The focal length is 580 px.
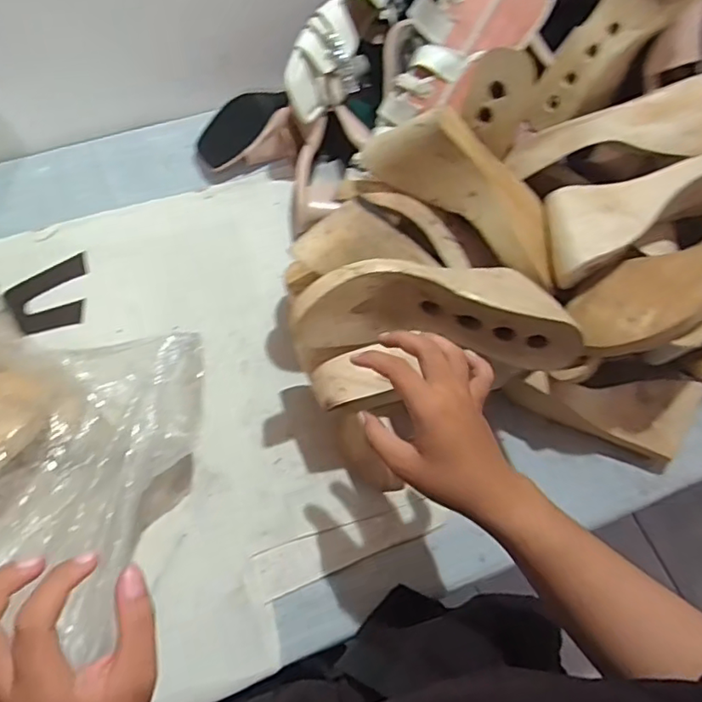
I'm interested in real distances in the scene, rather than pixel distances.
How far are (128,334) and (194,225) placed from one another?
6.25 inches

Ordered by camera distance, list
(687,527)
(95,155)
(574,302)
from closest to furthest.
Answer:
(574,302), (95,155), (687,527)

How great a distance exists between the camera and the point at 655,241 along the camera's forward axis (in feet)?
1.93

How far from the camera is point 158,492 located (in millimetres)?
585

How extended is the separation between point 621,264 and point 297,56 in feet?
1.36

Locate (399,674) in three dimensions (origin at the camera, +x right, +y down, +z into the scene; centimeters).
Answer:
(3.3, 22.2, 42.7)

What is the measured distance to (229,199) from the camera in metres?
0.74

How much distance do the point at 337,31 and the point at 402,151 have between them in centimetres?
23.1

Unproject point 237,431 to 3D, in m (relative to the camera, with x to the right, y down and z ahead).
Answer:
(-0.121, 0.083, 0.614)

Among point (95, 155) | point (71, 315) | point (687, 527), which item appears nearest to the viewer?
point (71, 315)

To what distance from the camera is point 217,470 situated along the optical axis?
0.60 meters

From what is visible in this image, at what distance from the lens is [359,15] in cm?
65.9

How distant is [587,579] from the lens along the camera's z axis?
39.2 centimetres

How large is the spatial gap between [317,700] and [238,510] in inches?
7.18

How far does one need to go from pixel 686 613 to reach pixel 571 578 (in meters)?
0.07

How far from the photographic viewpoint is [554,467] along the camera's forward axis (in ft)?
2.06

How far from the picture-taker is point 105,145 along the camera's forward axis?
760 mm

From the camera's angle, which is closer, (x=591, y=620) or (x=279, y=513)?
(x=591, y=620)

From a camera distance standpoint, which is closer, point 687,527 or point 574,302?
point 574,302

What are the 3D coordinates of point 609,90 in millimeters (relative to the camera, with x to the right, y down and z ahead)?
(281, -285, 616)

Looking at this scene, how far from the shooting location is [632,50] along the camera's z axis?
0.57 m

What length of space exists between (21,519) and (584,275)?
1.643 feet

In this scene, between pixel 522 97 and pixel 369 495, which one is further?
pixel 369 495
